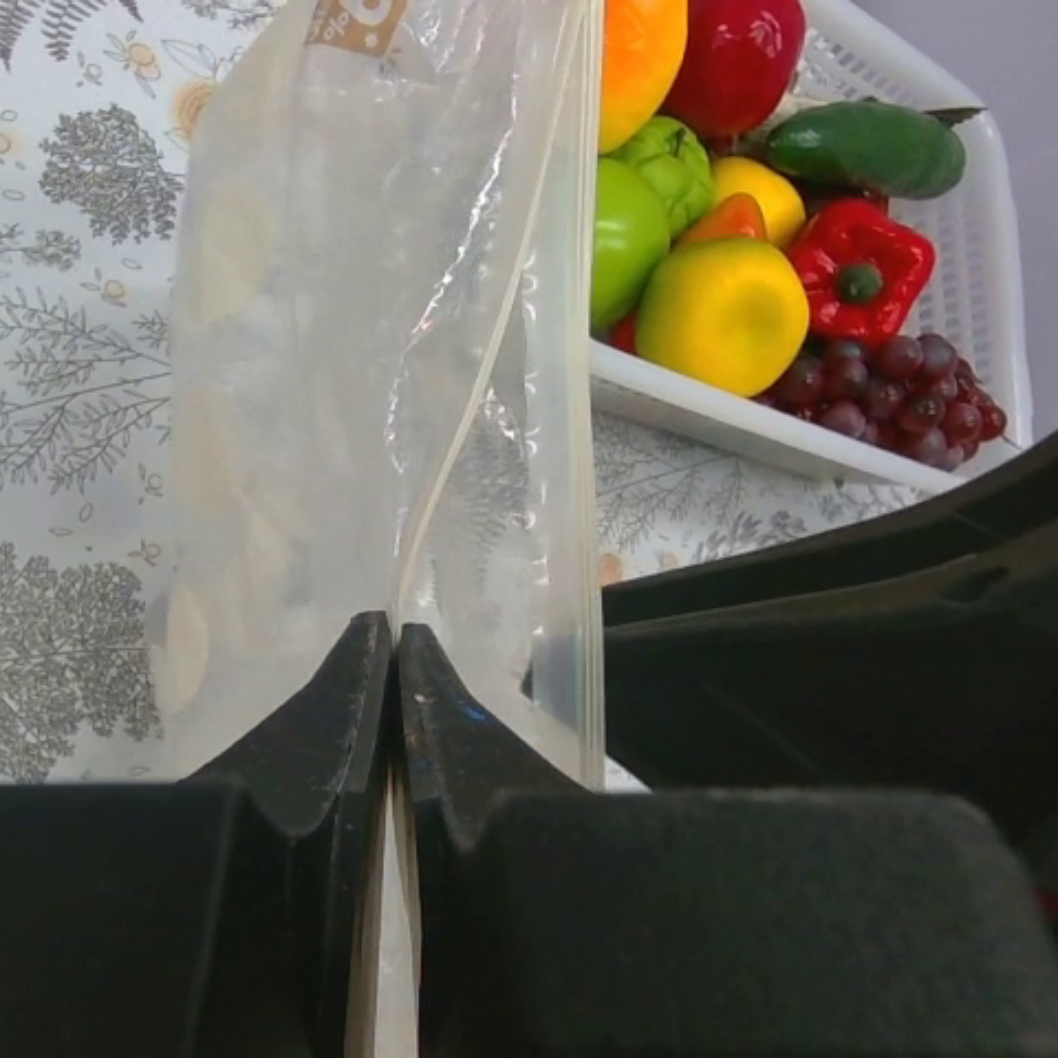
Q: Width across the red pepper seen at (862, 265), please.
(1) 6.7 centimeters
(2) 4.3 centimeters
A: (1) 6.7 centimeters
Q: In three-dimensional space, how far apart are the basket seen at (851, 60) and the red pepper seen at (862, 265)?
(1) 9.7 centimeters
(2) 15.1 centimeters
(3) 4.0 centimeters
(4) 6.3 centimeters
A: (2) 15.1 centimeters
